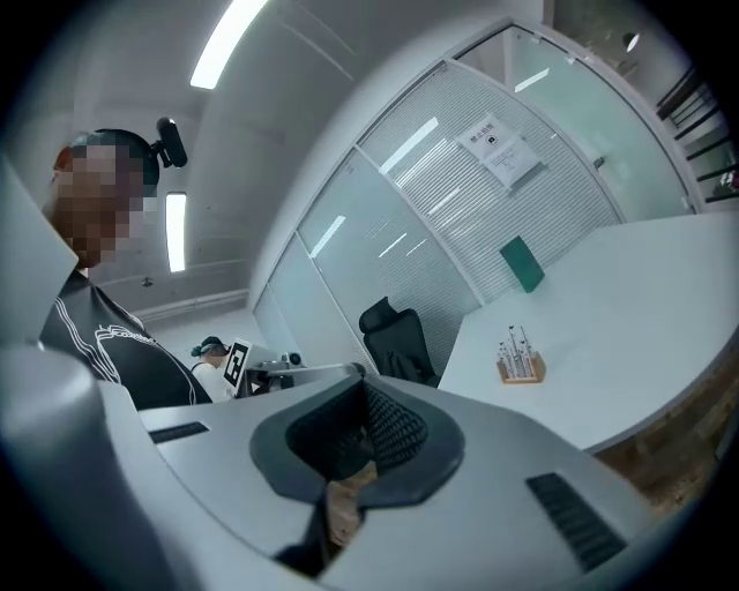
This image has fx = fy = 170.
1. How far is the surface at x=303, y=338 located from the surface at x=386, y=136? Roughly is fine. Spell it out.
two hundred thirty-seven centimetres
2. Find the distance between the surface at x=512, y=395 and the camera. Roughly is fine. Spell it out.
twenty-eight centimetres
3. The surface at x=512, y=395 from the surface at x=338, y=275, distance? Roughly is fine. Spell it out.
one hundred fifty-three centimetres
